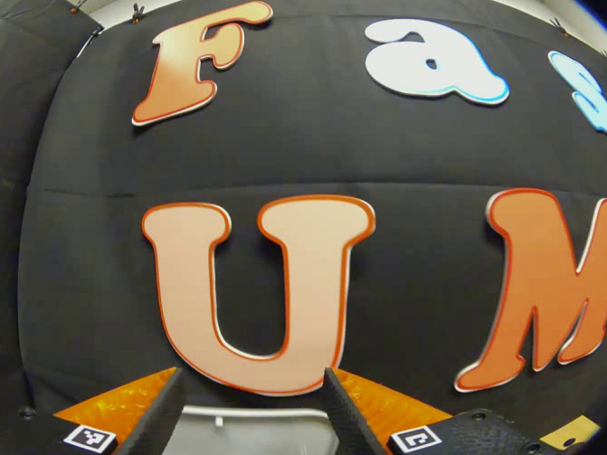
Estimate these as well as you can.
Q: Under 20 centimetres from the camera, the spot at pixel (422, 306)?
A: No.
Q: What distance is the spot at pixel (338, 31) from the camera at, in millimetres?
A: Somewhere near 418 millimetres.
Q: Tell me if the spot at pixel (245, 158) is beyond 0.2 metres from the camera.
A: Yes.
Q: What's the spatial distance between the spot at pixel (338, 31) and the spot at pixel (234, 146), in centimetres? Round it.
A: It's about 33 centimetres.
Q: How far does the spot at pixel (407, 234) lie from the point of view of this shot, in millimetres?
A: I'd estimate 346 millimetres.
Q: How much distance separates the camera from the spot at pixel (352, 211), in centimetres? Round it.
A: 34 centimetres from the camera.
